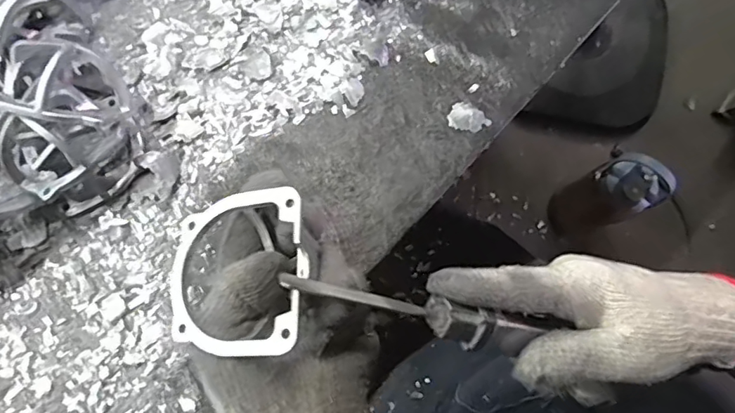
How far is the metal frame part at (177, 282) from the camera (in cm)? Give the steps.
Opposite edges: (240, 192), (240, 356)
Real size ~ 8.8 cm
Apparent size = 356 - 192 = 164 px
Focal length ~ 520 px
Depth = focal length * real size / apparent size = 520 * 8.8 / 164 = 27.9 cm
